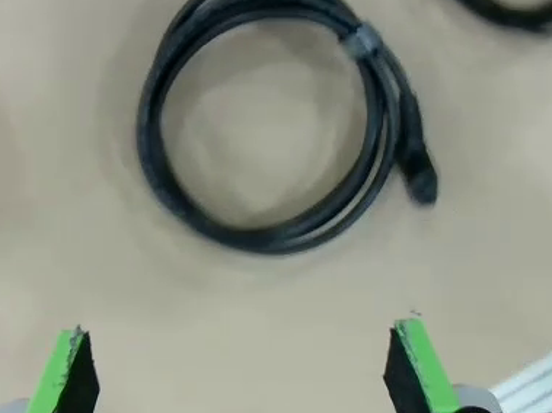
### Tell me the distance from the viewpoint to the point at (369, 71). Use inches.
~11 inches

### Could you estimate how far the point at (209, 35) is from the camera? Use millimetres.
~263 millimetres

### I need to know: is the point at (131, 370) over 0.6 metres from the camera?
nope

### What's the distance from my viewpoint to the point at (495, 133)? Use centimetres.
~32 centimetres

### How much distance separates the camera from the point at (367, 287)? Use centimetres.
~32 centimetres

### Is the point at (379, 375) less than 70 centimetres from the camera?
yep

